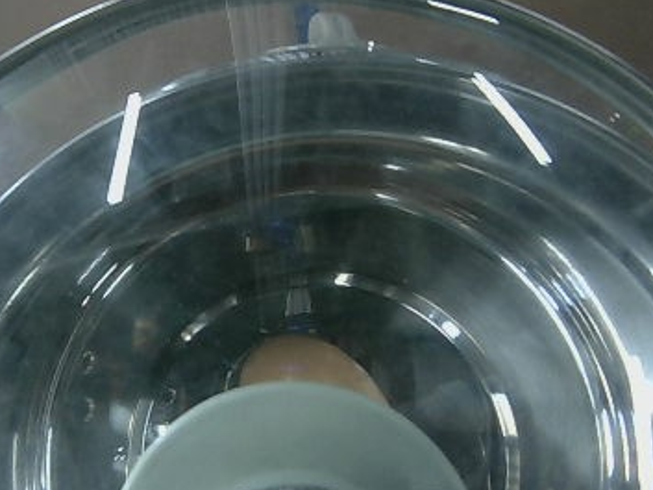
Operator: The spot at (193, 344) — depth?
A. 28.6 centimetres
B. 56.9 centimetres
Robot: A. 28.6 centimetres
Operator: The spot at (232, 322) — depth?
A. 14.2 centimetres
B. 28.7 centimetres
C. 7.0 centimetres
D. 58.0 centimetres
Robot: B. 28.7 centimetres
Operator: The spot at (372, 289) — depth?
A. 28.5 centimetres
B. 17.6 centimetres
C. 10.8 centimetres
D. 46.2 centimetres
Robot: A. 28.5 centimetres
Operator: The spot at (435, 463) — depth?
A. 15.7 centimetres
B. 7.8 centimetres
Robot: A. 15.7 centimetres
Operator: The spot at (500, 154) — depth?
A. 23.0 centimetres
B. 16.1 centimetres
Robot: A. 23.0 centimetres
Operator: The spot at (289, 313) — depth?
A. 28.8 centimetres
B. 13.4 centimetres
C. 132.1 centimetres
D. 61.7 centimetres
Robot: A. 28.8 centimetres
